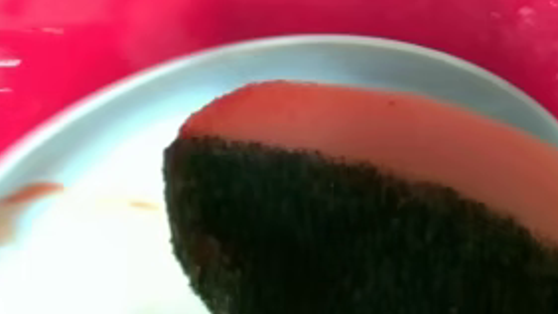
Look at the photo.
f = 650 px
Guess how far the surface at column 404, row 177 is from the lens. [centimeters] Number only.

7

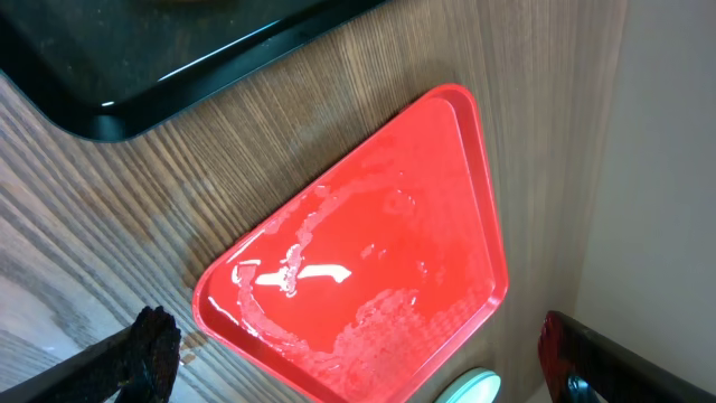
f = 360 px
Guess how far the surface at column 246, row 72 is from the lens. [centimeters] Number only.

20

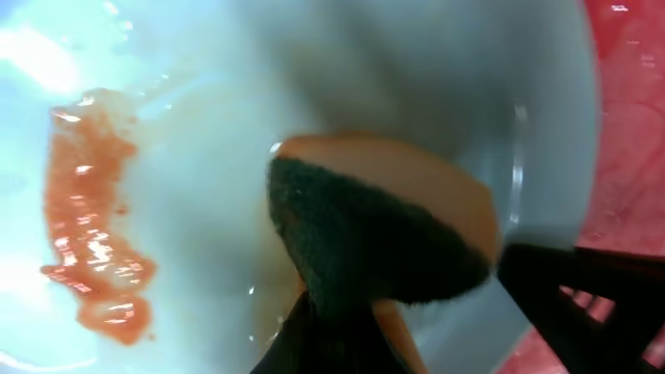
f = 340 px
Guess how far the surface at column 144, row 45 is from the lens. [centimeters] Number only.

7

